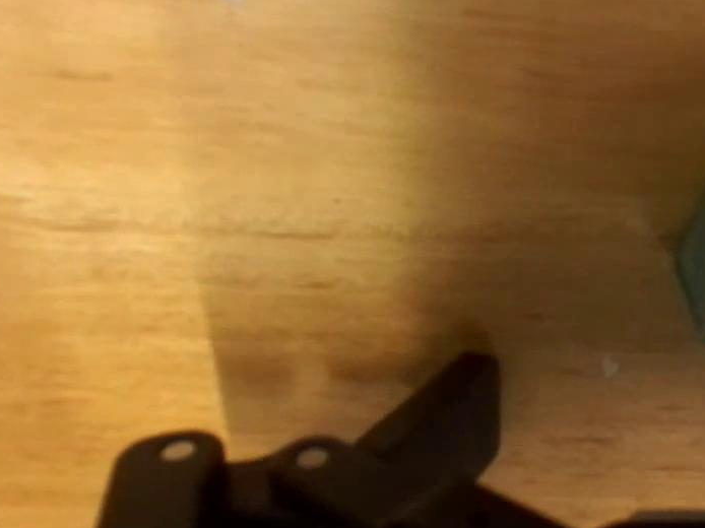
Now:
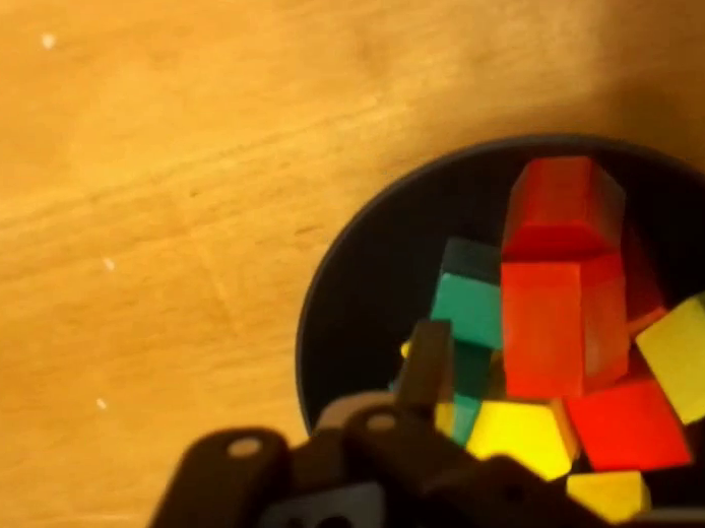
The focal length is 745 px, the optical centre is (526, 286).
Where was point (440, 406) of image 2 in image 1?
on the gripper
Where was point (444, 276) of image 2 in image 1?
moved
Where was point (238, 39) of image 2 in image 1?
out of view
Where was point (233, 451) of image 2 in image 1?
on the gripper
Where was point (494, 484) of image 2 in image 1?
on the gripper
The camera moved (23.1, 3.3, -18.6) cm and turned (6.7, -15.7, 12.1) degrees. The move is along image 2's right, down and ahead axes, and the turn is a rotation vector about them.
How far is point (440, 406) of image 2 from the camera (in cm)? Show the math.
In image 1: it moves with the camera, so can't triangulate
Depth ≈ 13.1 cm
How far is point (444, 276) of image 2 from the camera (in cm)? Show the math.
In image 1: it moved, so can't triangulate
Depth ≈ 24.8 cm
